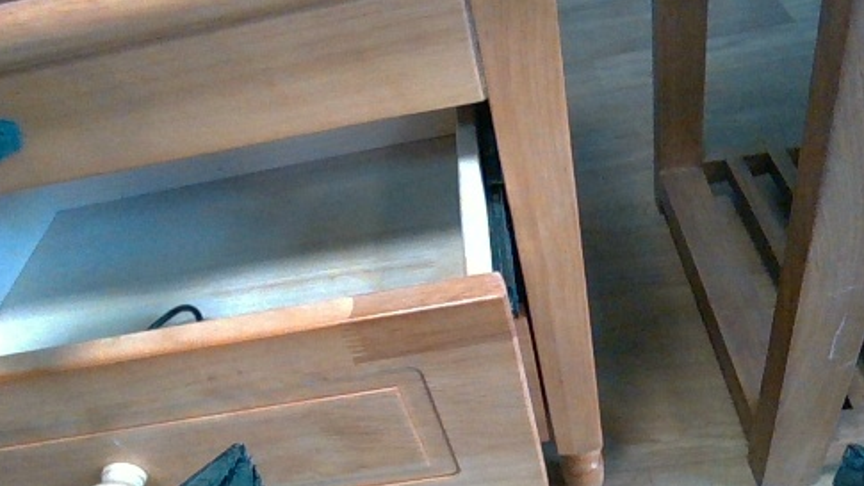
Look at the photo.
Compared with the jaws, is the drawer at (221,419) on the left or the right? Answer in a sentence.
In this image, the drawer at (221,419) sits on the gripper's left.
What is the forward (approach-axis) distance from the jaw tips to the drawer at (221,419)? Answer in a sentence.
The drawer at (221,419) lies ahead of the gripper tips, along the gripper axis, by 154 millimeters.
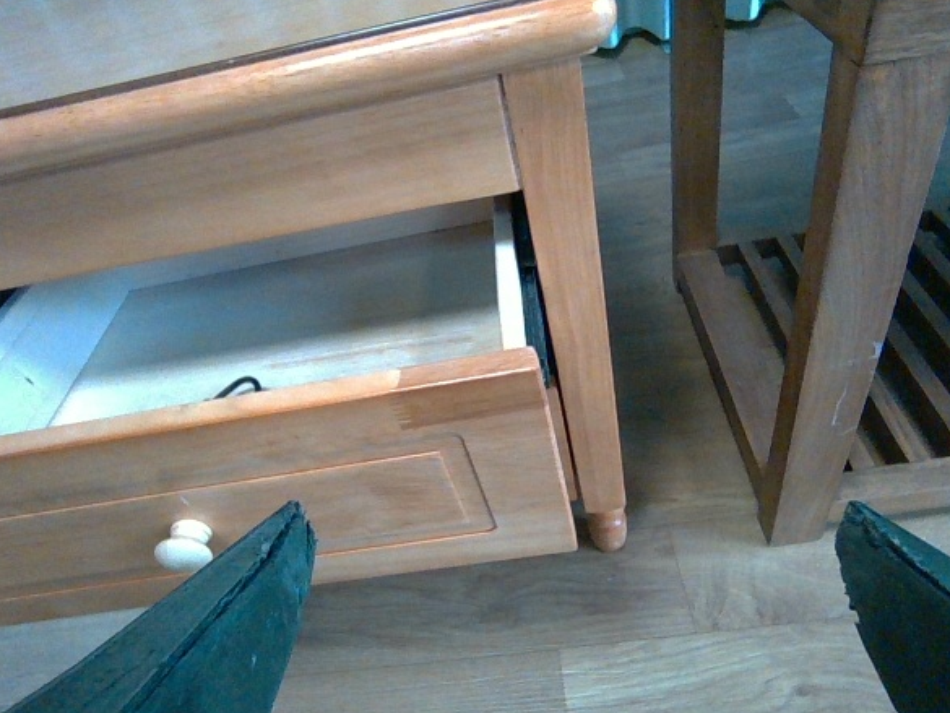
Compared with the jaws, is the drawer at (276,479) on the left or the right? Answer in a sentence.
In this image, the drawer at (276,479) sits on the gripper's left.
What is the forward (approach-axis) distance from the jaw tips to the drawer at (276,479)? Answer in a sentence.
The drawer at (276,479) lies ahead of the gripper tips, along the gripper axis, by 154 millimeters.
